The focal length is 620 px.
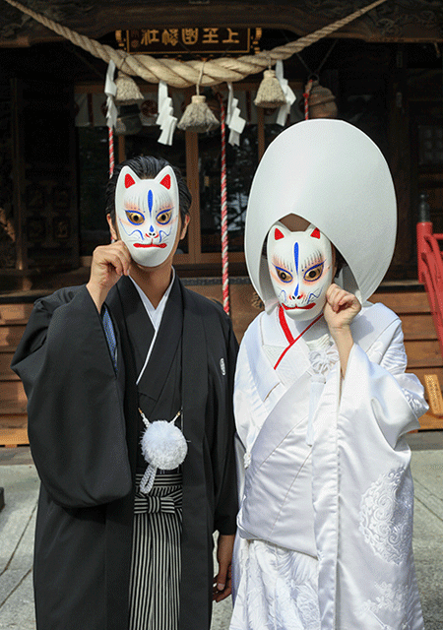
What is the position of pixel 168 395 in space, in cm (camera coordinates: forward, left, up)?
(190, 16, -25)

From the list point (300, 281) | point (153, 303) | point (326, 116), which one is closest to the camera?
point (300, 281)

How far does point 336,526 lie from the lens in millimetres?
1616

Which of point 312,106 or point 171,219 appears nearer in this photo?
point 171,219

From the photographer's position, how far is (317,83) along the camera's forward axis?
701cm

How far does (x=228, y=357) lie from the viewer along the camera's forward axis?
2131 millimetres

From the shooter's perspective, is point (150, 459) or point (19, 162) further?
point (19, 162)

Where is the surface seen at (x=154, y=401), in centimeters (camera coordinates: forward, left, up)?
(189, 20, -26)

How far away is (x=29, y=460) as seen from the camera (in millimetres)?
5473

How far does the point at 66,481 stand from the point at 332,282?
3.07 feet

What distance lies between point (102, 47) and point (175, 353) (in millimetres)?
4610

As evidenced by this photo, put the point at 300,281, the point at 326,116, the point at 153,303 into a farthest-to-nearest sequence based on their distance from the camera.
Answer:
the point at 326,116 → the point at 153,303 → the point at 300,281

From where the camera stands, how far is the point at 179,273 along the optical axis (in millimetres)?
7727

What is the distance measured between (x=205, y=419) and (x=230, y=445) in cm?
16

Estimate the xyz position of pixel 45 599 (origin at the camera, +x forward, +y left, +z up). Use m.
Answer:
(1.80, 0.51, -0.82)

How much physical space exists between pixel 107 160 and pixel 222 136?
260 centimetres

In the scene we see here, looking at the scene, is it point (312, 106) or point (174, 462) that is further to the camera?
point (312, 106)

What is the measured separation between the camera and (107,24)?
6.04 m

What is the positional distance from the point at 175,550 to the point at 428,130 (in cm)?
701

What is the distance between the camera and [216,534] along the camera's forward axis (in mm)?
4008

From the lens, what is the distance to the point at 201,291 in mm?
6660

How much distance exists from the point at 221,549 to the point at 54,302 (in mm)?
986

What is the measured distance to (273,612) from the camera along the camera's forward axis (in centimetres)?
177
